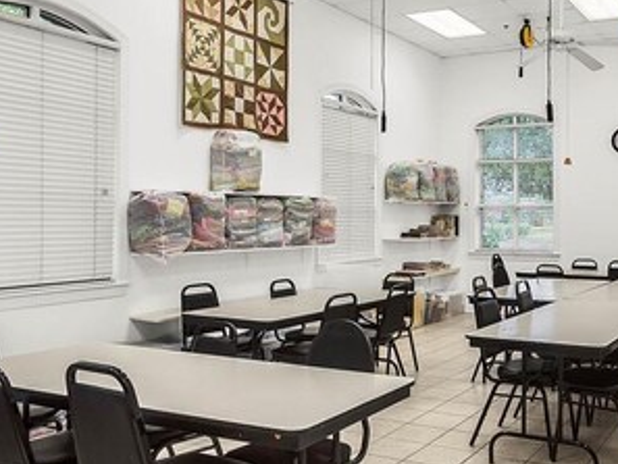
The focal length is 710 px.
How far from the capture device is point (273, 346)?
19.3 ft

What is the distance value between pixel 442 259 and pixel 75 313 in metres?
5.86

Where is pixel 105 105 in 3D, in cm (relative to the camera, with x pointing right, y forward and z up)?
(-153, 584, 99)

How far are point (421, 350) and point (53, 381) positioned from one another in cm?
485

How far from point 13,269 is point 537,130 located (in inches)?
278

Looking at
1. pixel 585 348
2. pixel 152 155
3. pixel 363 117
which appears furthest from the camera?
pixel 363 117

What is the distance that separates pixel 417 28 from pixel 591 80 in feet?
8.28

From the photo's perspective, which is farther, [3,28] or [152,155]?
[152,155]

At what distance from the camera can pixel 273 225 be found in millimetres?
6887

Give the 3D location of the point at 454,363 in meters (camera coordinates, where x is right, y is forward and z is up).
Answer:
(1.43, 6.83, -1.28)

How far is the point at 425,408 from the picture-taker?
5334 millimetres

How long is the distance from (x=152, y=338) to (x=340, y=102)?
12.0ft

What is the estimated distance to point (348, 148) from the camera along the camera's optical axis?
850cm

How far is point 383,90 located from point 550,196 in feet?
9.78

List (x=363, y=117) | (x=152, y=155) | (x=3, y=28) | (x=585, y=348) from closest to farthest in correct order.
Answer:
(x=585, y=348) → (x=3, y=28) → (x=152, y=155) → (x=363, y=117)

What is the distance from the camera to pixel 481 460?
4.14m

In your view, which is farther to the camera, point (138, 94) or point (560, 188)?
point (560, 188)

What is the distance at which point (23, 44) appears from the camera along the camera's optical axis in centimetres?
530

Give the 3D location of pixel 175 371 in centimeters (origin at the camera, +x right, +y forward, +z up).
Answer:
(-57, 338, -62)

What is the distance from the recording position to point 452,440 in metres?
4.57

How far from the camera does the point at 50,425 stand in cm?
446

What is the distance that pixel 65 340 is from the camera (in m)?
5.50

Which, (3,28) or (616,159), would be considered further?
(616,159)
